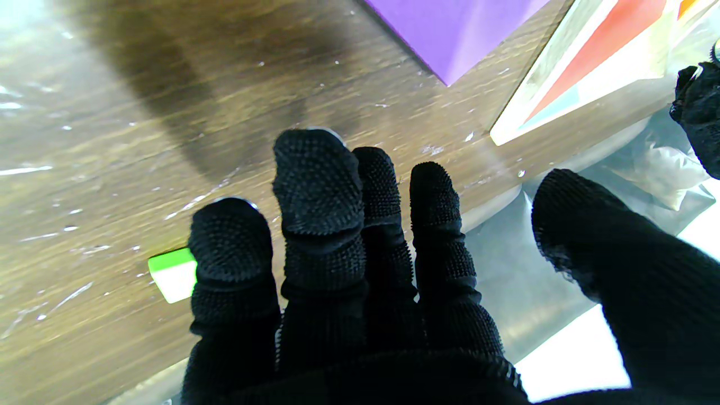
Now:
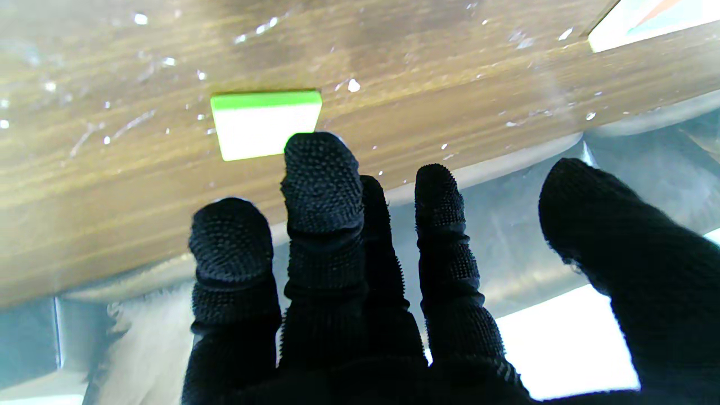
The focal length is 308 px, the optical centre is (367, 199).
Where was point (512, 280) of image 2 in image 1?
hidden
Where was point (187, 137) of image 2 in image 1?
[129, 292]
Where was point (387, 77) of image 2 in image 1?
hidden
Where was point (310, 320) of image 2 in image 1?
on the gripper
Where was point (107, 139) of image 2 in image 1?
[41, 316]
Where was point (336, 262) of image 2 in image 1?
on the gripper
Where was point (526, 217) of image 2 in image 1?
[490, 272]
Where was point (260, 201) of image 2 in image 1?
hidden
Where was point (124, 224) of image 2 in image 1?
[68, 377]
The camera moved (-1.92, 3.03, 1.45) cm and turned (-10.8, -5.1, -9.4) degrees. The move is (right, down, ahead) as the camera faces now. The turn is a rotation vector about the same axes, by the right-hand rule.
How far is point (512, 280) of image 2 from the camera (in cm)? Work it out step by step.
In image 1: hidden, so can't triangulate
Depth ≈ 43.7 cm
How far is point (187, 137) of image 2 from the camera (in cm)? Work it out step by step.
In image 1: (129, 292)
Lens distortion: small
Without the rotation = (129, 292) rotated by (10.8, 5.1, 9.4) degrees = (169, 194)
Disparity in y = 194 - 137 = 57 px
Pixels from centre = 194 - 199 = -5 px
Depth = (focal length × move down - pixels from centre × move ahead) / disparity = (308 × 3.03 - (-5) × 1.45) / 57 = (933.24 - (-7.25)) / 57 = 940.49 / 57 = 16.5 cm
